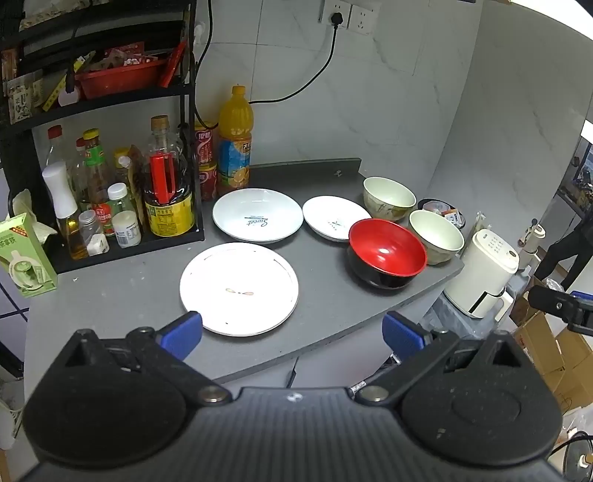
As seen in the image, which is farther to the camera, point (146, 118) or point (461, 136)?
point (461, 136)

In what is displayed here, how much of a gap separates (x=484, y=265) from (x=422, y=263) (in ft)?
1.366

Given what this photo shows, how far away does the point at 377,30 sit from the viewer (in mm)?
604

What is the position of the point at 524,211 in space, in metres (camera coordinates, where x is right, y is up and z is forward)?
(0.956, 0.153, 0.840)

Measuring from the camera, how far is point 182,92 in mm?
384

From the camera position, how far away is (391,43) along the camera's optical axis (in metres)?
0.651

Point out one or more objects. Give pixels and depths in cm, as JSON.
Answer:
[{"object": "large flat plate", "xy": [239, 288], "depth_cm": 47.9}, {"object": "grey counter", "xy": [130, 289], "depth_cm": 44.3}]

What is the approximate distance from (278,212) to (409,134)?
0.684m

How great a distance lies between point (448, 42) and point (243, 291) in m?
1.131

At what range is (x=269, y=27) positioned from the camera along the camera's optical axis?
501mm

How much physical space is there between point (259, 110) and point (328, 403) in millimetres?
717

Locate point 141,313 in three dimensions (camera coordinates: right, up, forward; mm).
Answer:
(-260, -111, 412)

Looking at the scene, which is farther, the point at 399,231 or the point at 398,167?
the point at 398,167

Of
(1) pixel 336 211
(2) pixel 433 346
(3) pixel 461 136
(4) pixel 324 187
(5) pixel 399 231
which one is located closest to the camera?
(2) pixel 433 346

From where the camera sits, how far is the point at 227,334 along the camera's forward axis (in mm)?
388

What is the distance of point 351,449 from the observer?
42 mm

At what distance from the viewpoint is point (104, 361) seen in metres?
0.066

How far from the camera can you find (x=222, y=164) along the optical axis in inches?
24.66
